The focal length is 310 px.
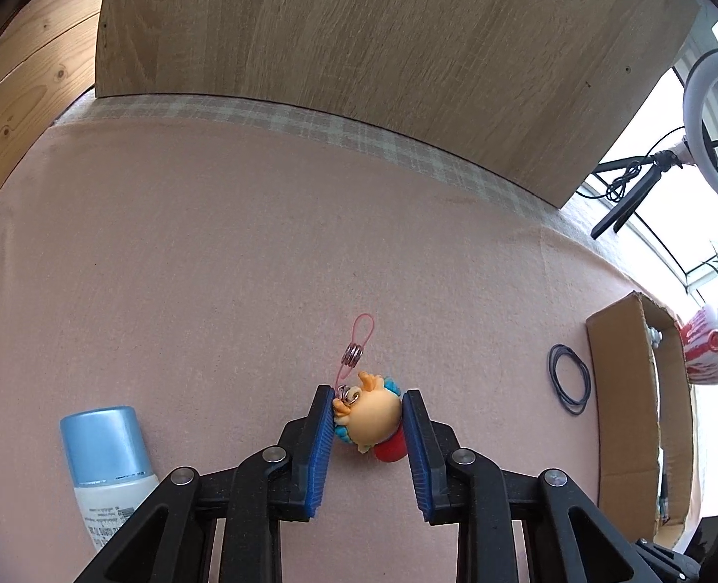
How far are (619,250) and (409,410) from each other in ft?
1.656

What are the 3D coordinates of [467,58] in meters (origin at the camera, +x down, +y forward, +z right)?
(-0.202, 0.197, 0.089)

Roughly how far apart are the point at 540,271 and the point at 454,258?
10.0 cm

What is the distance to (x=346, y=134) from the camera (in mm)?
239

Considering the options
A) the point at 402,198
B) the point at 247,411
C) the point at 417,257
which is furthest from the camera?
the point at 402,198

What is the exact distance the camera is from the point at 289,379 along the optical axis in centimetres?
13.8

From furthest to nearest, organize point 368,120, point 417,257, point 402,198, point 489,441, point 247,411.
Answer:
point 368,120 > point 402,198 > point 417,257 > point 489,441 > point 247,411

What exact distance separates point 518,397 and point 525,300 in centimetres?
8.0

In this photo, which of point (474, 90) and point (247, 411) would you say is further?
point (474, 90)

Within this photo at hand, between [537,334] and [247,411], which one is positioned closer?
[247,411]

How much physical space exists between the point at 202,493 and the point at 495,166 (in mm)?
344

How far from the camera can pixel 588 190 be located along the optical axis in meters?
0.415

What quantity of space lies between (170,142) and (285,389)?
7.66 inches

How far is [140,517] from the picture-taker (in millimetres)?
43

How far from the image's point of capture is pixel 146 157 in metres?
0.167

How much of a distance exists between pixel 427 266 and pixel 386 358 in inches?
2.77

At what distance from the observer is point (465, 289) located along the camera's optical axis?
19.9 centimetres

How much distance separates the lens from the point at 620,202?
0.299 m

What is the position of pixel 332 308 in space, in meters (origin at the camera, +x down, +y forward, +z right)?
(0.009, 0.162, -0.014)

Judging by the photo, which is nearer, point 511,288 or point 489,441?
point 489,441

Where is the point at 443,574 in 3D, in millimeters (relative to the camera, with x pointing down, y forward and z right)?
(152, 110, 45)

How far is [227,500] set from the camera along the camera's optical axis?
0.060 meters

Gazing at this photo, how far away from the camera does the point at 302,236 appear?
176 mm
